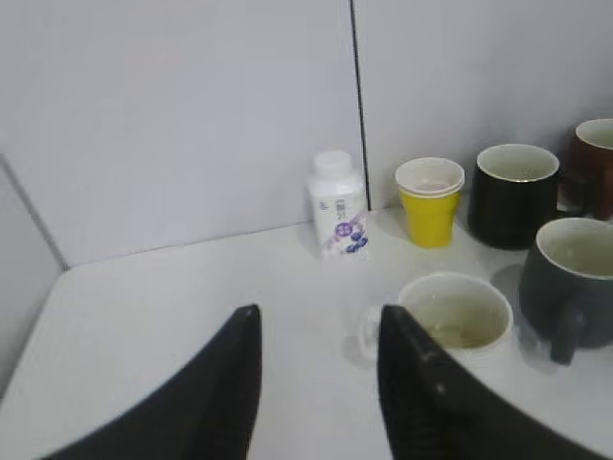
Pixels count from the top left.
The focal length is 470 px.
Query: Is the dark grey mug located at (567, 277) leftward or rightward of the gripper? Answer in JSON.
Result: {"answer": "right"}
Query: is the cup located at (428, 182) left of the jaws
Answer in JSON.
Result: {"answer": false}
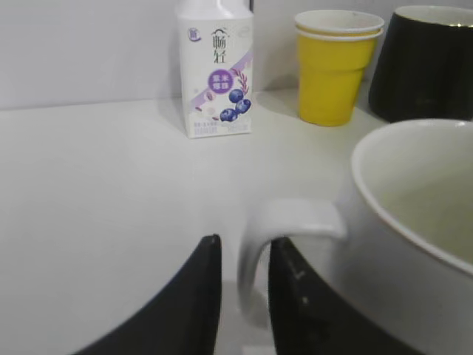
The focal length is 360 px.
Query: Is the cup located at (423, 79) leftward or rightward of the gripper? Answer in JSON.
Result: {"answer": "right"}
